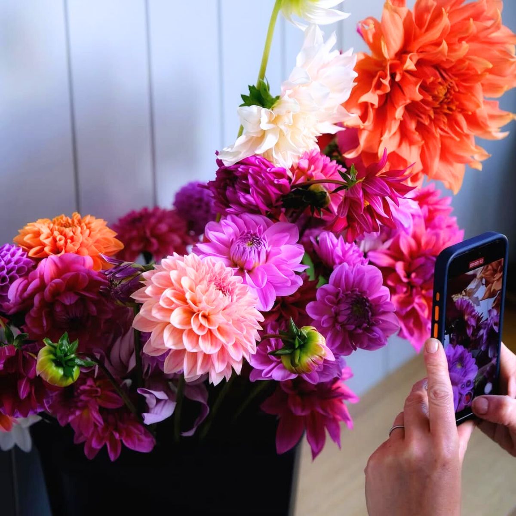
Question: I'd like to know the width of the smartphone.
Answer: 6.3 centimetres.

Question: 3.7 centimetres of clearance, enough for the coral pink dahlia at 198,317?
Answer: No.

Question: Whats the length of the cream dahlia flower at 299,105
Answer: 13.3 centimetres.

Question: Work out how far the navy blue phone case is from the camera's viewpoint.
Answer: 80.3 centimetres.

Question: Decide: the purple dahlia flower at 257,254 or the smartphone, larger in actual size.
Answer: The smartphone.

Question: How big is the pink dahlia flower at 415,273 along its longest side?
Answer: 10.8 centimetres.

